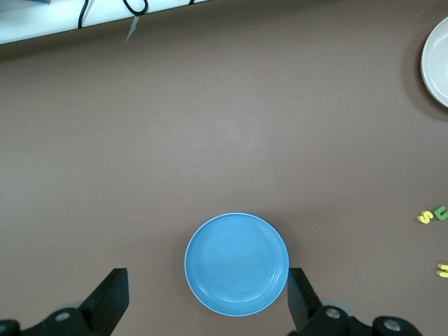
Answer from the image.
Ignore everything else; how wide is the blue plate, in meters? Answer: 0.196 meters.
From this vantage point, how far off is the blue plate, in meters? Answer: 0.530 meters.
